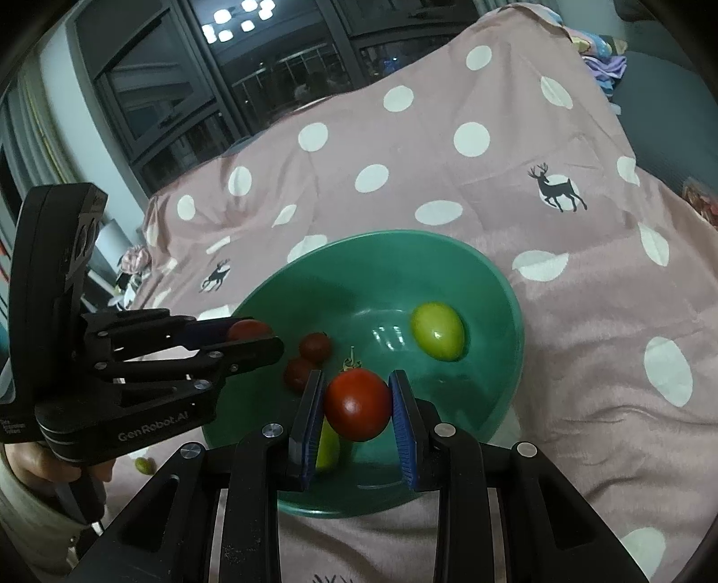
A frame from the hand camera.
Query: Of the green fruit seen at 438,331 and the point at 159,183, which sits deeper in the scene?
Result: the point at 159,183
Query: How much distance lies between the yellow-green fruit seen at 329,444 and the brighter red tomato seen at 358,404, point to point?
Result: It comes to 8.1cm.
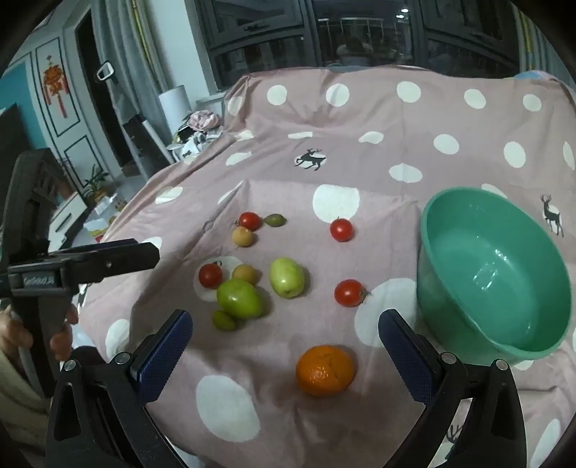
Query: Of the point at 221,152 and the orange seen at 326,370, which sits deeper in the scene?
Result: the point at 221,152
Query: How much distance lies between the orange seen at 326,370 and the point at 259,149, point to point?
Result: It comes to 51.9cm.
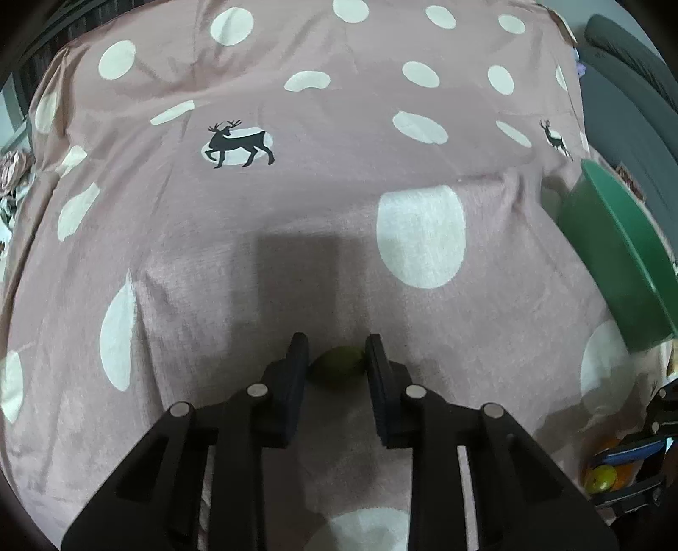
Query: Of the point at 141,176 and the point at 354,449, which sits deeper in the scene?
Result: the point at 141,176
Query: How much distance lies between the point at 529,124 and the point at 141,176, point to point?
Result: It comes to 63.6cm.
